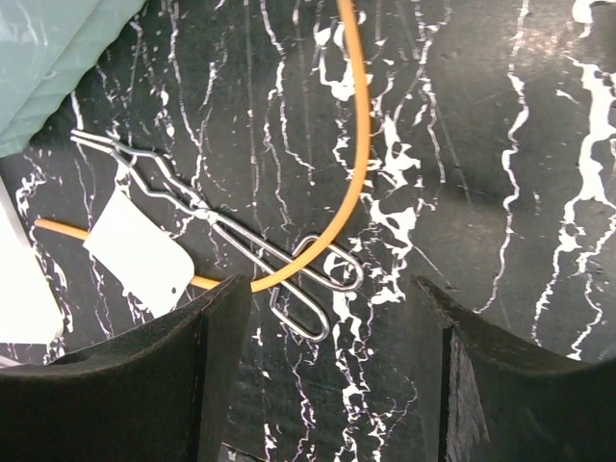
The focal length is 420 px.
1. What's the camera depth reading for pixel <208, 287> in millimeters?
326mm
2. If I'm looking through this camera, how far away is pixel <224, 358> in millimeters?
122mm
3. How far from the camera would you say pixel <6, 31> is in millimeters?
224mm
